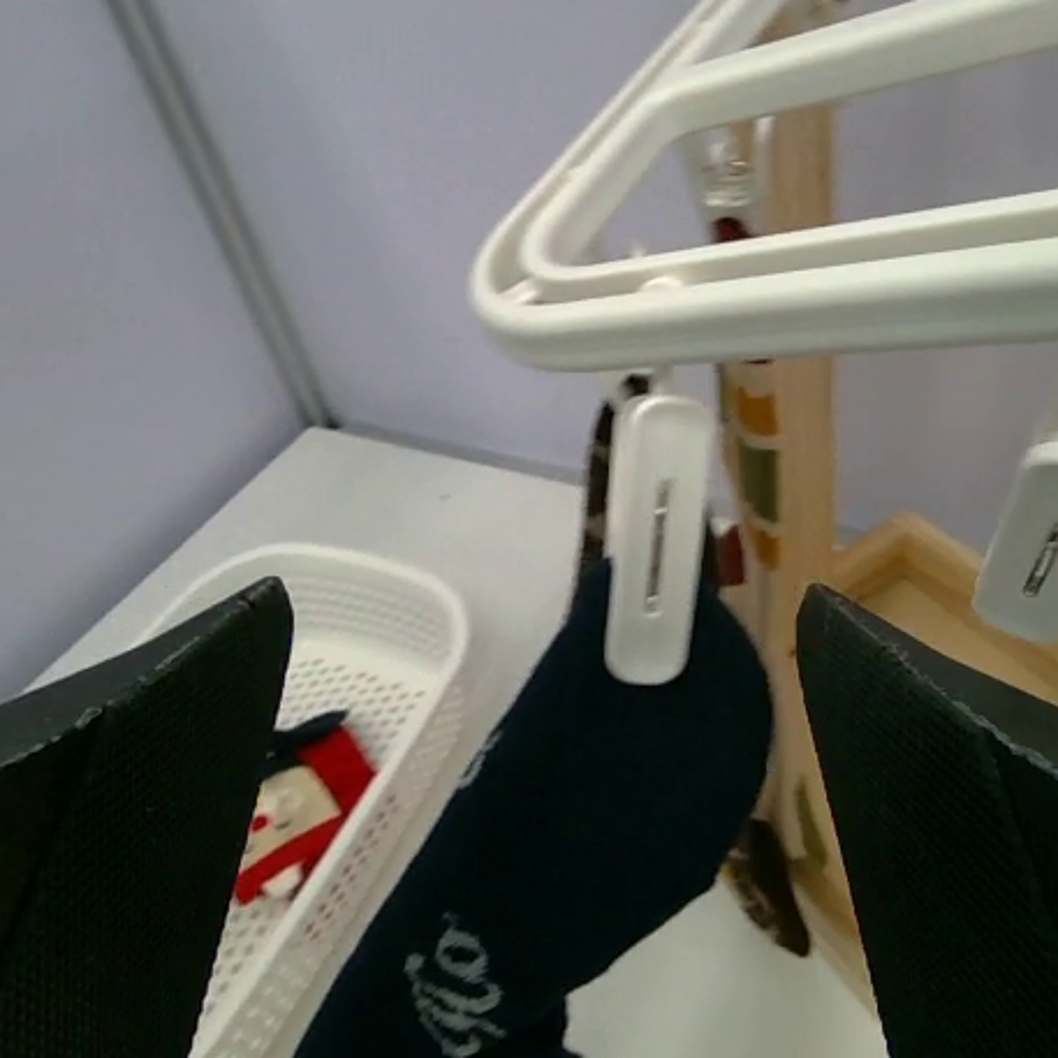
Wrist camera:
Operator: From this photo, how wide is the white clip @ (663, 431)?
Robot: Maybe 0.6 in.
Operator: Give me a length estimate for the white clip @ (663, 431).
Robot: Around 1.9 in long.
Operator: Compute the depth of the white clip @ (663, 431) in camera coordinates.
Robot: I'd estimate 5.6 in.
